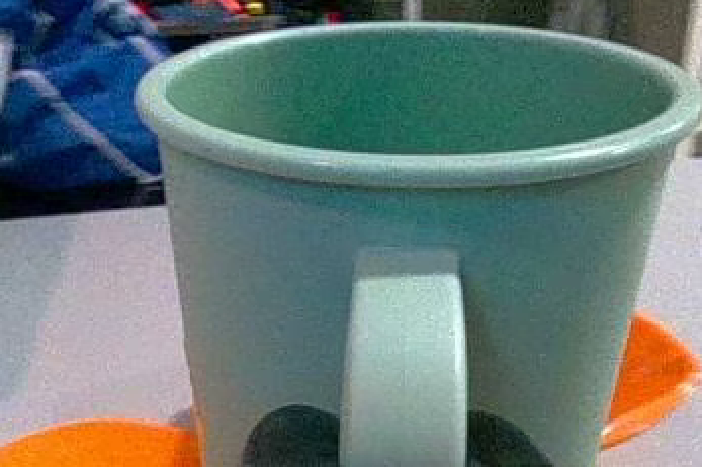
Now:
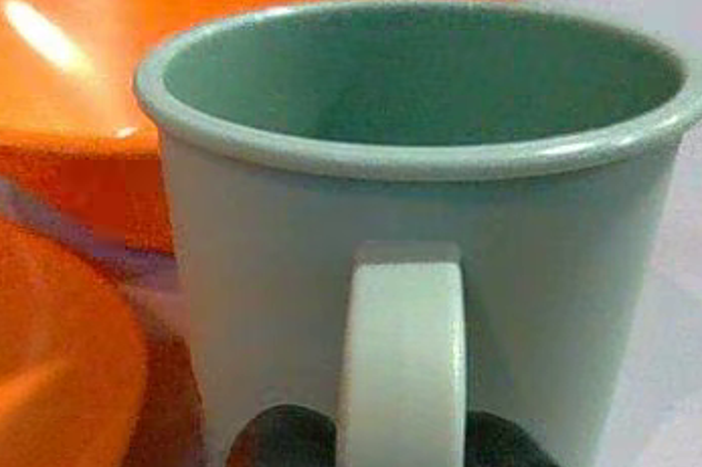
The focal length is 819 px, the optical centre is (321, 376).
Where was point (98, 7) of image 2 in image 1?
hidden
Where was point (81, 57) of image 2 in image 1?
hidden
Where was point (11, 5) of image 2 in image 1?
hidden
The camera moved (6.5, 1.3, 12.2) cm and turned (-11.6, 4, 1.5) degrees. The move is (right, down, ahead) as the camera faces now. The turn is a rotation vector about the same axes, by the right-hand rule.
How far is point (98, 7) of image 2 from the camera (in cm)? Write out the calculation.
Match in image 1: hidden, so can't triangulate
Depth ≈ 27.7 cm
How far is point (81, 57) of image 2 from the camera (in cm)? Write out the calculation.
Match in image 1: hidden, so can't triangulate
Depth ≈ 27.3 cm
